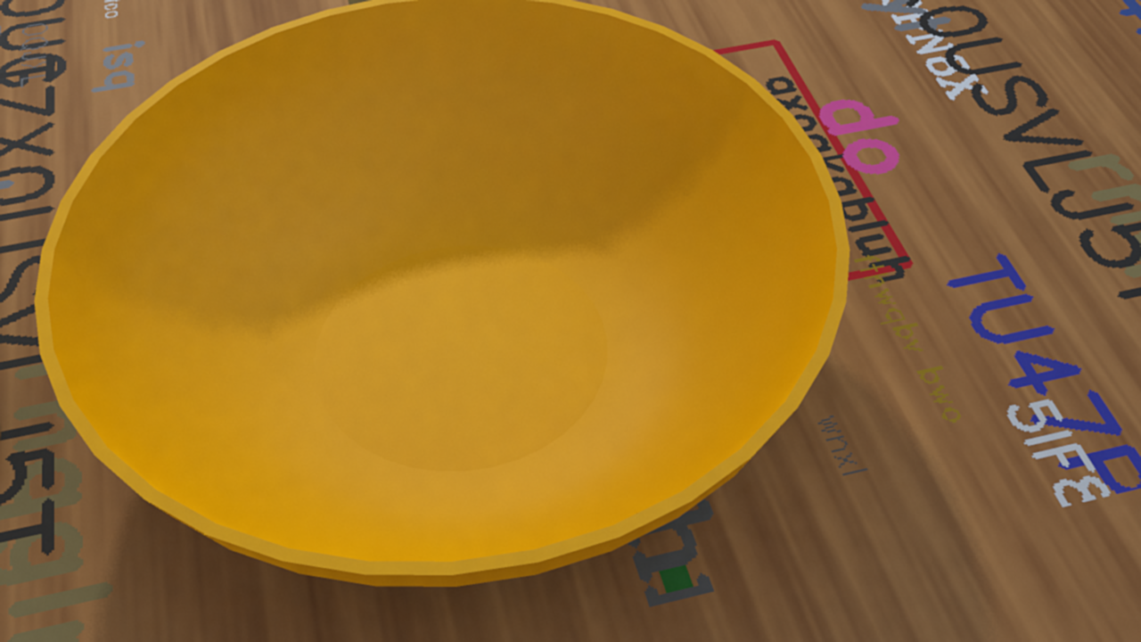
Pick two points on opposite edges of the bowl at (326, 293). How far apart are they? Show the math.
Real size ~ 18.8 cm
Edge pixels: (36, 293), (846, 293)
Apparent size = 846 - 36 = 810 px
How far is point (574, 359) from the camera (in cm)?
35.0
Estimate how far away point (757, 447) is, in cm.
27.2
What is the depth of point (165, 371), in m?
0.328
